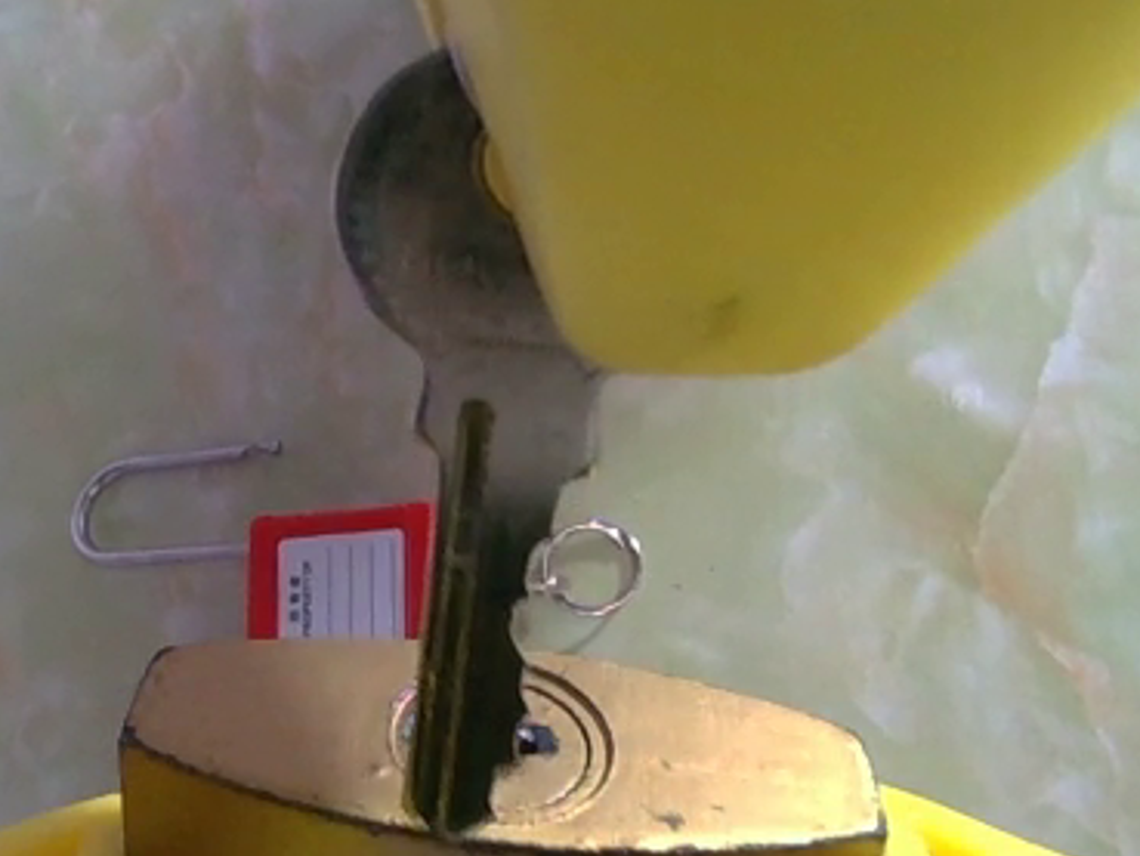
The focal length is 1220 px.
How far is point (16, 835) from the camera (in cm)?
8.0
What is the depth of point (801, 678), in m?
0.249
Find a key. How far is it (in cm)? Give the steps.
Position in the image: (437, 251)
Edges: (438, 54), (519, 723)
Span in the image = √((519 - 438)² + (723 - 54)²) = 674 px
Real span ≈ 3.7 cm
Distance = focal length × real span / span in the image = 1220 × 3.7 / 674 = 6.7 cm
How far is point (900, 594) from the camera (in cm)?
24.7
